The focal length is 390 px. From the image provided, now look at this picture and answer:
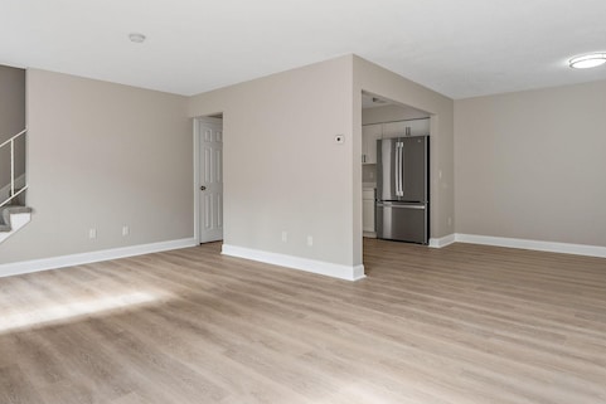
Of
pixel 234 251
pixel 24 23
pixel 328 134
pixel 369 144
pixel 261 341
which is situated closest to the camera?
pixel 261 341

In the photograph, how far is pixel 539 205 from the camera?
6.17 m

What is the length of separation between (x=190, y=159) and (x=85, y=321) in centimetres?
378

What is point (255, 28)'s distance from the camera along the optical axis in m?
3.51

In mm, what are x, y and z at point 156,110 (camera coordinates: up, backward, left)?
(1461, -5961, 2313)

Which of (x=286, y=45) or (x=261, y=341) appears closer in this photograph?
(x=261, y=341)

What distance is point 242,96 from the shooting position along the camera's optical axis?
550 cm

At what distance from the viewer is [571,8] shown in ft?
10.4

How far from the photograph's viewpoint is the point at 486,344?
2749 mm

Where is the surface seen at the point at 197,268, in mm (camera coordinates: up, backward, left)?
(-837, -4922, 1347)

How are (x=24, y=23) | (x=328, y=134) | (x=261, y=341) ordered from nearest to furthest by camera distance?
1. (x=261, y=341)
2. (x=24, y=23)
3. (x=328, y=134)

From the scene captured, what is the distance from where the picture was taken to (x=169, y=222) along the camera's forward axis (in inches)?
245

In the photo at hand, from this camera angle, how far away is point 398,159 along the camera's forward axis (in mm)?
6794

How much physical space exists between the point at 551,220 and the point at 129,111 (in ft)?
21.8

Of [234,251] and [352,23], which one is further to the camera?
[234,251]

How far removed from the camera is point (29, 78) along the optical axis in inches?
183

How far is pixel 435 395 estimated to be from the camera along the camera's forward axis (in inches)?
83.2

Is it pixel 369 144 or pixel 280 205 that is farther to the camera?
pixel 369 144

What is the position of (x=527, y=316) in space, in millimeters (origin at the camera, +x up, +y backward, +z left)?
(-935, -3296, -1843)

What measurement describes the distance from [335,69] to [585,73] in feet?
11.5

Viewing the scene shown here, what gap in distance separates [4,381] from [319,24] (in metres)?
3.45

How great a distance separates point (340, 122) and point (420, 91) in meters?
2.07

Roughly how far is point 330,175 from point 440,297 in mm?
1746
